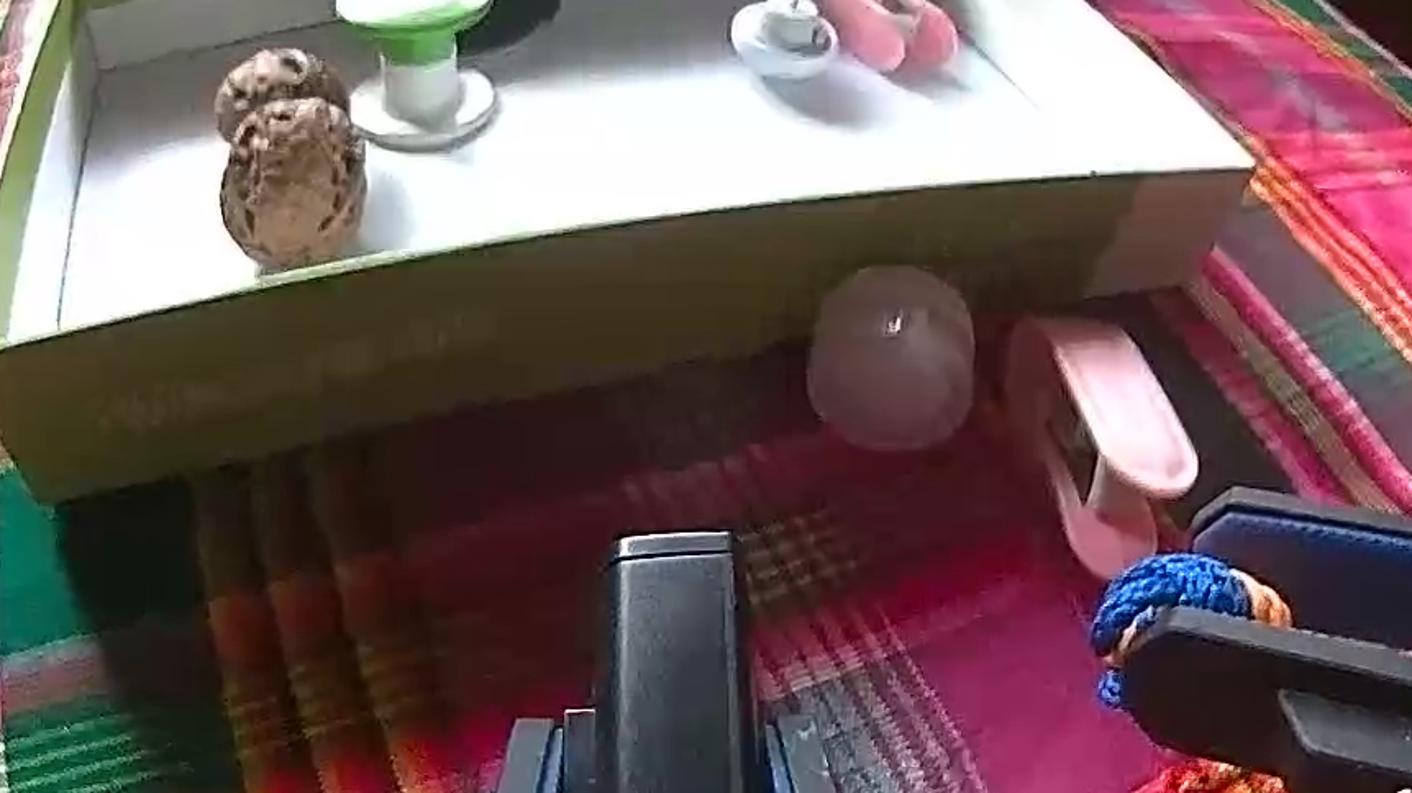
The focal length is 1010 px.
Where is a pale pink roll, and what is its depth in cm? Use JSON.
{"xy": [892, 353], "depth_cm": 15.2}
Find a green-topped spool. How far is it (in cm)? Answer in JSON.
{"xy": [417, 33], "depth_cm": 18.3}
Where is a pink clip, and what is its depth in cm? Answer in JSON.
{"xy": [1106, 426], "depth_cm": 14.5}
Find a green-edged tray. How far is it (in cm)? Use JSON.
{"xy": [499, 336], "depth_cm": 15.0}
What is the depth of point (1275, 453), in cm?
18.0
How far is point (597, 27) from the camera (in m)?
0.240
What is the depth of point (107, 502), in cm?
14.8
